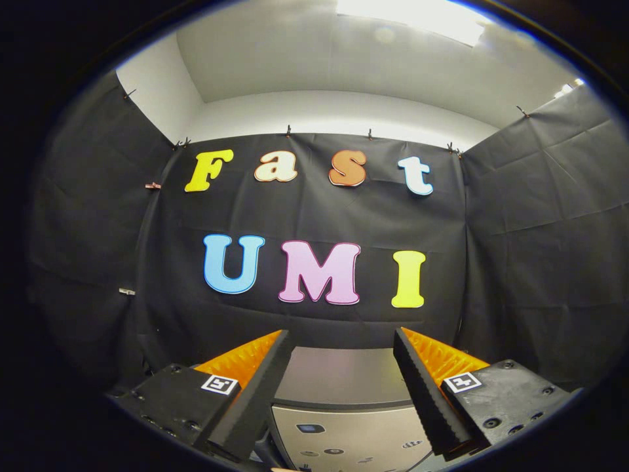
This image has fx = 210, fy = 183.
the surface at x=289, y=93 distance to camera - 79.7 in
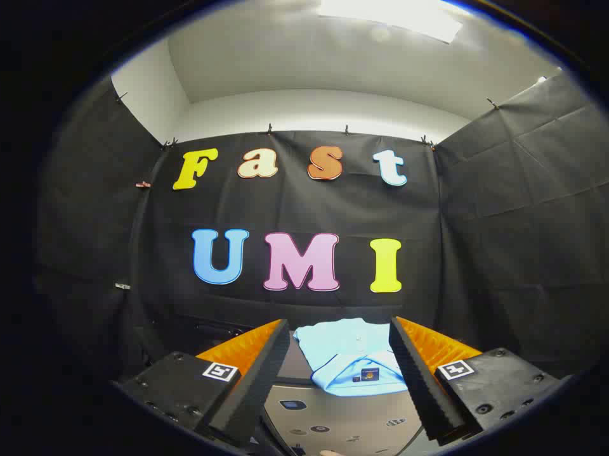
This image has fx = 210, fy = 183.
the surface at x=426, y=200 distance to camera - 40.2 in
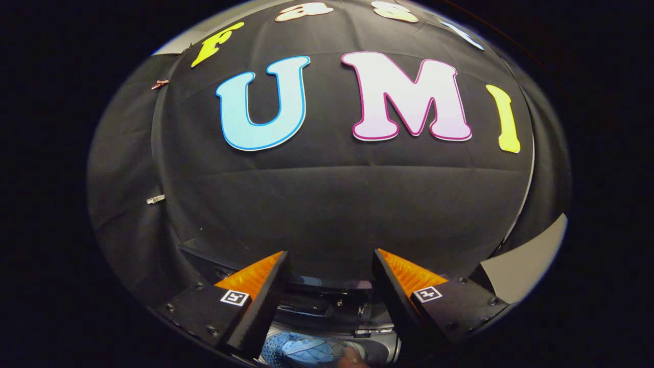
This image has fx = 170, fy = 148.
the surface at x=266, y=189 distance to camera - 18.1 in
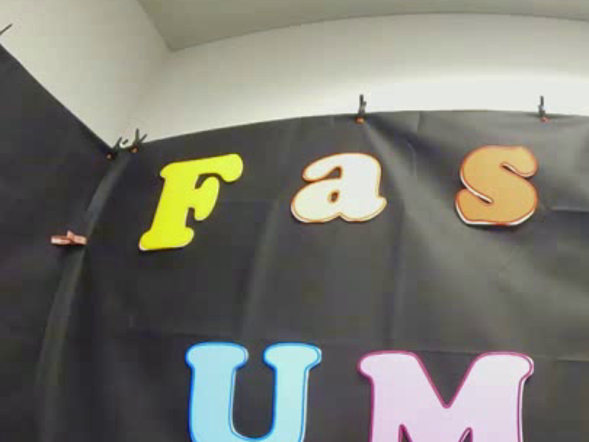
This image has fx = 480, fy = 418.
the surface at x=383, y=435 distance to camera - 32.8 in
